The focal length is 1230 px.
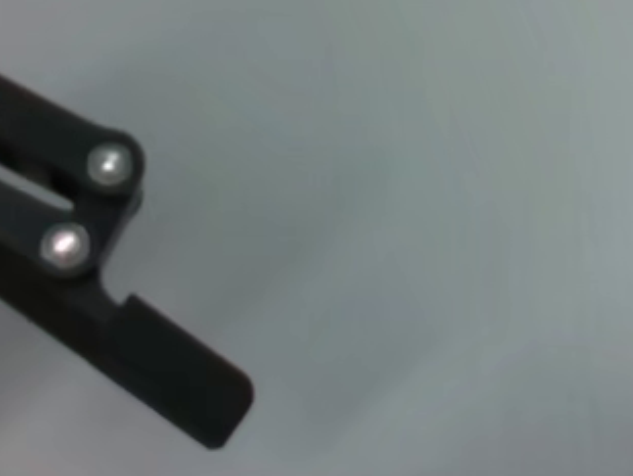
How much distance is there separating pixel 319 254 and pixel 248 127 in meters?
0.027

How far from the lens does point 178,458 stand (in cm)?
21.5

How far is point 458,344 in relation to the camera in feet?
0.695

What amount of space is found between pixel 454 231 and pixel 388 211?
12mm

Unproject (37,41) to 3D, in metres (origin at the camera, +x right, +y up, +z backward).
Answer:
(-0.051, 0.037, -0.235)

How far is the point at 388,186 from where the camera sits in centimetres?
21.9

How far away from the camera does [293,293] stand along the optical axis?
218 millimetres

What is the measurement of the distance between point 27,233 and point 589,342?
110mm

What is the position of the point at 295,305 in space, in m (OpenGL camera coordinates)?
(-0.004, -0.012, -0.217)

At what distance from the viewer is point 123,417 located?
218 millimetres

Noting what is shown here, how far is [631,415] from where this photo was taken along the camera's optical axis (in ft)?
0.673

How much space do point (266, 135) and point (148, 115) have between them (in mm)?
22

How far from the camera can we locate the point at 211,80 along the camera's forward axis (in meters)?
0.228

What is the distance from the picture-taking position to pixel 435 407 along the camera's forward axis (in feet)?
0.690

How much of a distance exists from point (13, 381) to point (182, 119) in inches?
2.12

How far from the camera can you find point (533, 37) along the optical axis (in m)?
0.221

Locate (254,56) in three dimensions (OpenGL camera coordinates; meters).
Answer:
(-0.011, 0.033, -0.228)

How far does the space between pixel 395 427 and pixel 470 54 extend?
0.223 ft
